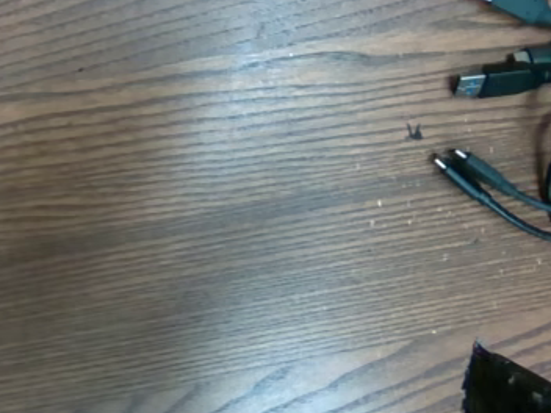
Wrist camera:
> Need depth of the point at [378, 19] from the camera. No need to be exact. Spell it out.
twenty-five centimetres
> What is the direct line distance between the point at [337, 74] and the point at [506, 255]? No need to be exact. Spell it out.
fourteen centimetres
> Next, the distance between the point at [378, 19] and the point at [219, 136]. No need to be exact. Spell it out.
ten centimetres
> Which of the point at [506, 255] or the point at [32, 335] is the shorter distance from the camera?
the point at [32, 335]
